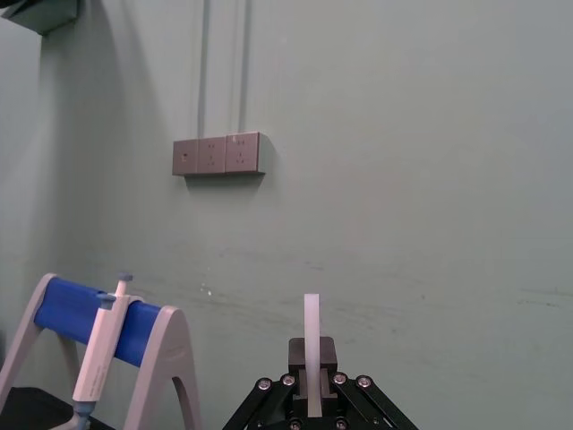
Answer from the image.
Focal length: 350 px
Relative to the camera, the surface at (525, 312) sits at a depth of 21.5 inches.
Relative to the camera, the surface at (112, 165) sits at a depth of 41.8 inches.
Relative to the camera, the surface at (261, 119) sits at a depth of 31.6 inches.
Relative to the camera, the surface at (72, 308) sits at a depth of 19.5 inches.
Relative to the camera, the surface at (322, 210) sits at a depth of 28.4 inches.
Relative to the camera, the surface at (290, 237) sits at a depth of 29.7 inches.
In this image, the depth of the surface at (216, 340) is roughly 33.0 inches.
